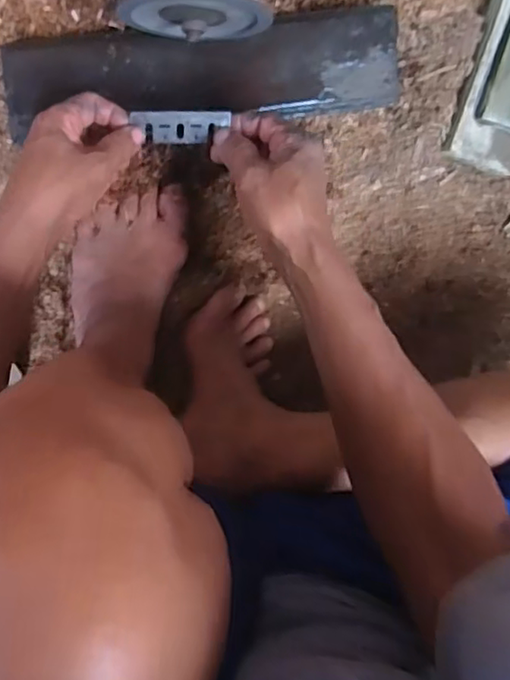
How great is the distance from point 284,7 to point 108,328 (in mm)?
357

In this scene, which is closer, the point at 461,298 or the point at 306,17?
the point at 306,17

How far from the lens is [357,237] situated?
65.3 centimetres

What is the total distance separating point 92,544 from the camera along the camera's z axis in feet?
0.690

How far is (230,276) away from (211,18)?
0.834ft

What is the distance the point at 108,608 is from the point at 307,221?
0.293 metres

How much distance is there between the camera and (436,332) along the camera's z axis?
68.4cm

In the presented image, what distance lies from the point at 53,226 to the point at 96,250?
167mm

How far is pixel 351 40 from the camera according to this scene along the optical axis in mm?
561

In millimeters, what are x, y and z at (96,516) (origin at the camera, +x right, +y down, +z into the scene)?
(-54, 57, 215)

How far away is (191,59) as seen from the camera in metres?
0.529

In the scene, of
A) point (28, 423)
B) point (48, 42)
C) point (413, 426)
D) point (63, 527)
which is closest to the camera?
point (63, 527)

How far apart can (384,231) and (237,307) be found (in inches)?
6.94

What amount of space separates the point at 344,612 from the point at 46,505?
275 millimetres

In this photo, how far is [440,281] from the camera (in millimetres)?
681

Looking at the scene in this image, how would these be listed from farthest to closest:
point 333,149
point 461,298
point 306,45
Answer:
point 461,298 → point 333,149 → point 306,45

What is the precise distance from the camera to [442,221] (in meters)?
0.668

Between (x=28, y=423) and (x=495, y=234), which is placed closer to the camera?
(x=28, y=423)

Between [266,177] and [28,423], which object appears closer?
[28,423]

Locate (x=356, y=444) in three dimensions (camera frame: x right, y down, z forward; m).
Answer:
(0.065, 0.066, 0.441)

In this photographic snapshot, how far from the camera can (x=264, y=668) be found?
361 millimetres

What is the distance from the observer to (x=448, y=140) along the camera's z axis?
63.5 centimetres

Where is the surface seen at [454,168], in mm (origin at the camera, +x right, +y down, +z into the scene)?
(210, -185, 655)
